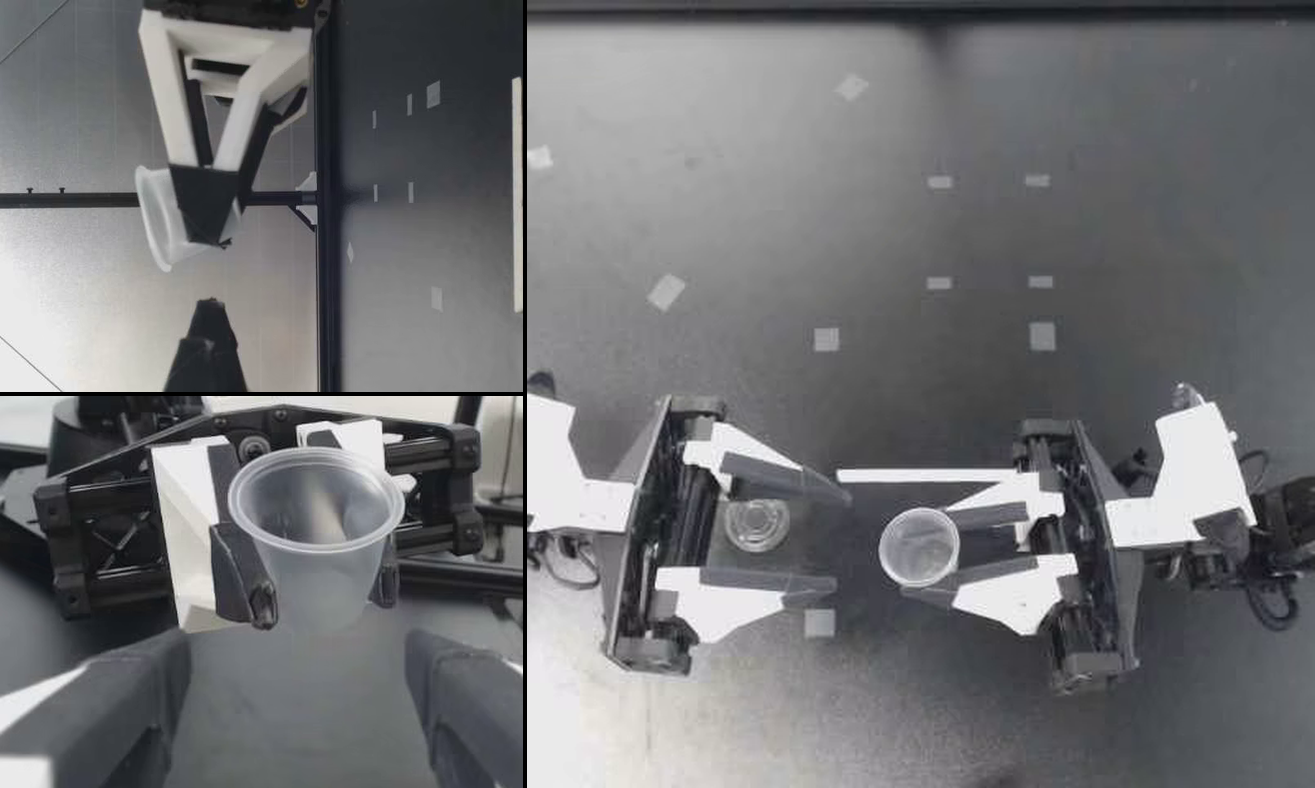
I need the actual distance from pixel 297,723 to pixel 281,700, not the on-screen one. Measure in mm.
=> 23
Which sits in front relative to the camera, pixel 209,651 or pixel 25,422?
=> pixel 209,651
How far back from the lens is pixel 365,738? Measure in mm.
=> 455
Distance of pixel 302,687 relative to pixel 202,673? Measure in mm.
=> 62
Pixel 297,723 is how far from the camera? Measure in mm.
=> 461
